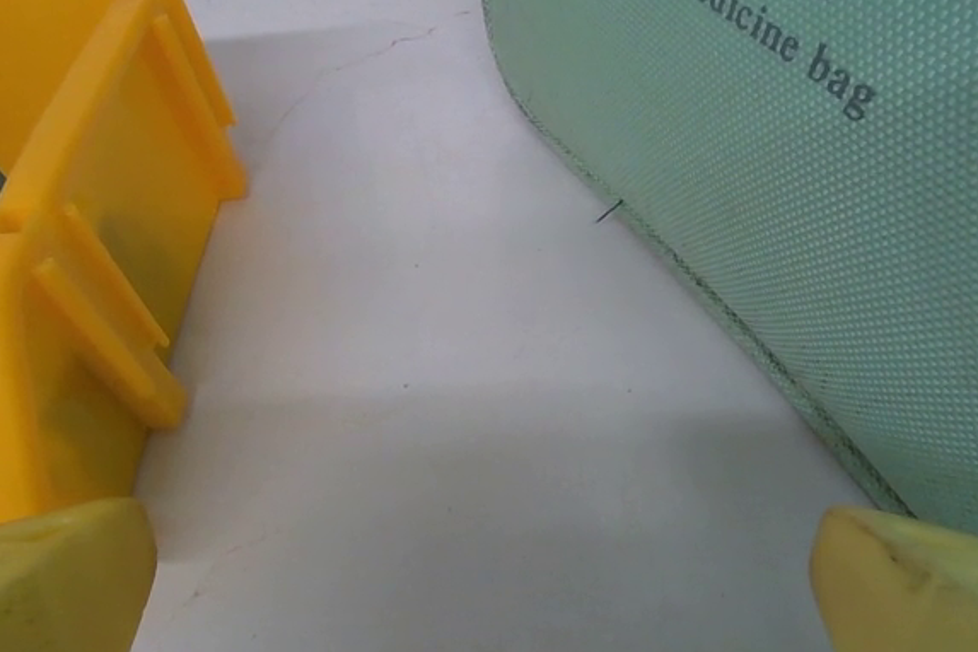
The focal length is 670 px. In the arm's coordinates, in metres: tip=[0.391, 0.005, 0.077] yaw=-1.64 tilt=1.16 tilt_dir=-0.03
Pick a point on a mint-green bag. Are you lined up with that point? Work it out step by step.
Mint-green bag: pixel (785, 144)
Spot straight below the gripper: (504, 644)
Error right in the picture ~ 0.059 m
Error up in the picture ~ 0.072 m
Picture right, in the arm's axes = (cos(yaw), sin(yaw)) = (cos(-1.64), sin(-1.64)) = (-0.069, -0.998)
Picture up, in the arm's axes = (-sin(yaw), cos(yaw)) = (0.998, -0.069)
Move = error right * picture right + error up * picture up = 0.059 * (-0.069, -0.998) + 0.072 * (0.998, -0.069) = (0.068, -0.064) m
New position = tip + move = (0.391, 0.005) + (0.068, -0.064) = (0.459, -0.059) m
Distance to move = sqrt(0.068**2 + (-0.064)**2) = 0.093 m
Lined up (within 0.02 m)? 0.093 >= 0.02, so no
